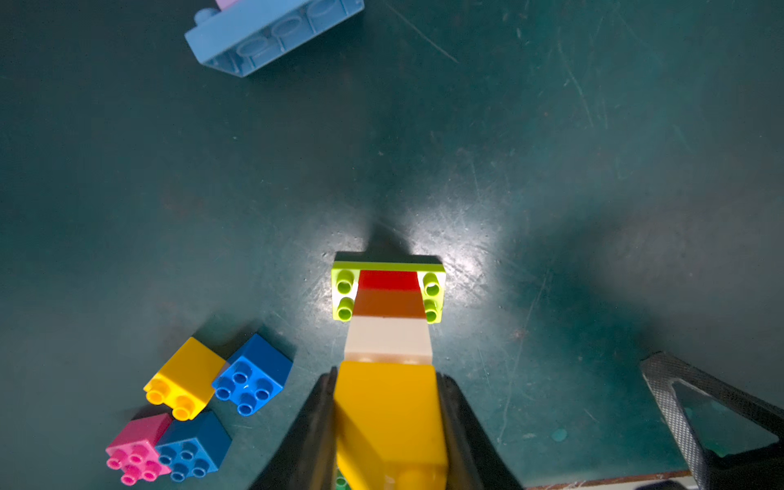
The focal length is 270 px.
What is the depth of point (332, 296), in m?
0.164
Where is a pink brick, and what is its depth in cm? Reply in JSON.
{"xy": [132, 451], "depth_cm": 18.0}
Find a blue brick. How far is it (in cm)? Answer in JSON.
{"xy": [251, 381], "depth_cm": 16.3}
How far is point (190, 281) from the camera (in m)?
0.162
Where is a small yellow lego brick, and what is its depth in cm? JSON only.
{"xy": [181, 385], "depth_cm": 15.5}
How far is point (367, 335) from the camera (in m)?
0.095
